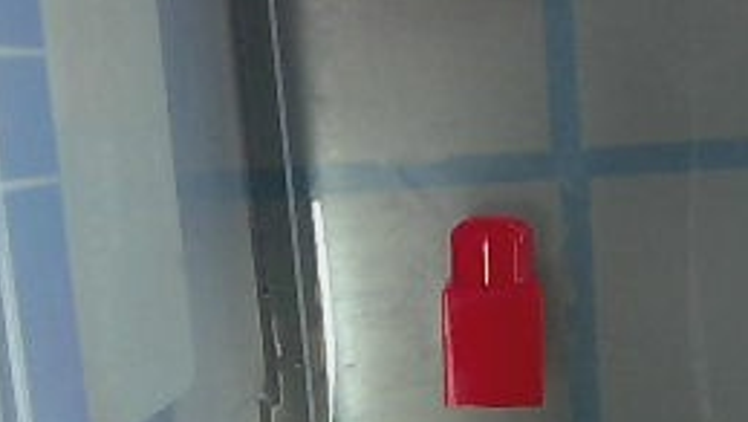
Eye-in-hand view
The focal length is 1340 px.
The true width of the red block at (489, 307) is 0.031 metres.
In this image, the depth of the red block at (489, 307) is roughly 0.409 metres.
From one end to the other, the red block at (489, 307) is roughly 0.058 metres.
